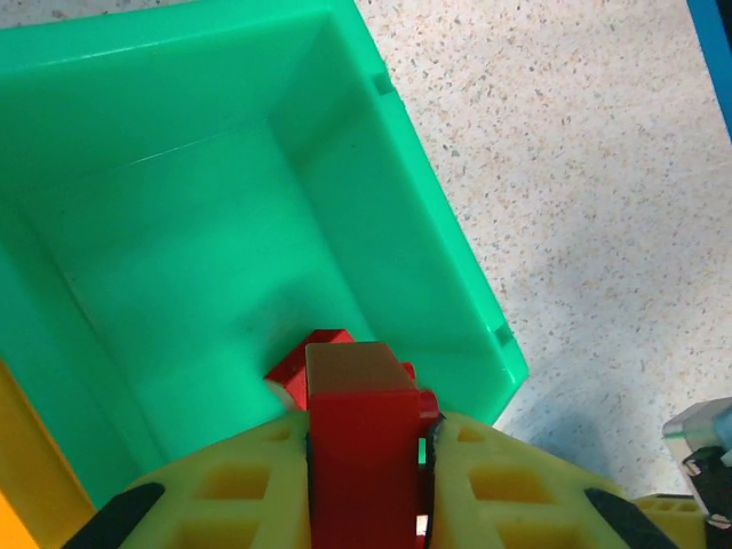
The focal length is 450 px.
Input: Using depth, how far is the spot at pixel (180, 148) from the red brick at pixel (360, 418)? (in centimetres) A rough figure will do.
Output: 15
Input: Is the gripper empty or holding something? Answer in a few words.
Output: Holding a red block
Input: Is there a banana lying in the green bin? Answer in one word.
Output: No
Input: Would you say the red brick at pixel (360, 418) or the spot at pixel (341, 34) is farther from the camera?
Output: spot at pixel (341, 34)
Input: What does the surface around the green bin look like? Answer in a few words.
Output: Pale, speckled surface
